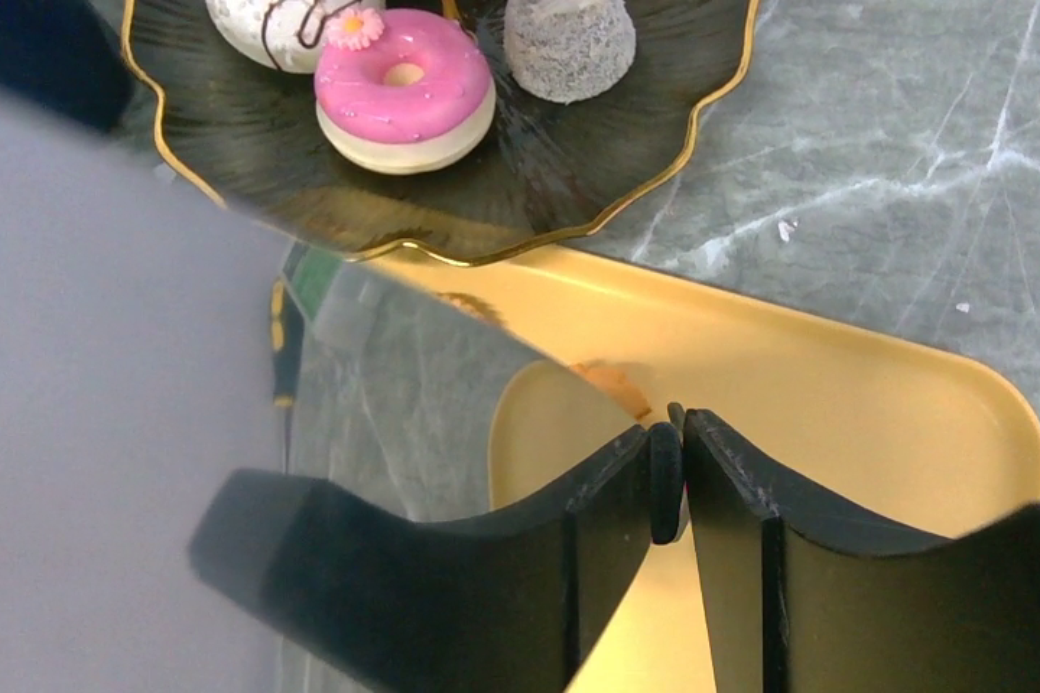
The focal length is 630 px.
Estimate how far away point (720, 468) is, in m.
0.099
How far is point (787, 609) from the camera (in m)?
0.070
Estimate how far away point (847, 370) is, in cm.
23.8
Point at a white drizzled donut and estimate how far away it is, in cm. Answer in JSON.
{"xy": [254, 32], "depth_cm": 24.1}
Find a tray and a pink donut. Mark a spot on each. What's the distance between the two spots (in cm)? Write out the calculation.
Tray: at (884, 415), depth: about 23.4 cm
Pink donut: at (403, 87), depth: about 23.1 cm
Offset across the image: about 21.6 cm
Depth offset = 23.4 - 23.1 = 0.3 cm
Straight-line distance = sqrt(offset across the image^2 + depth offset^2) = sqrt(21.6^2 + 0.3^2) = 21.6 cm
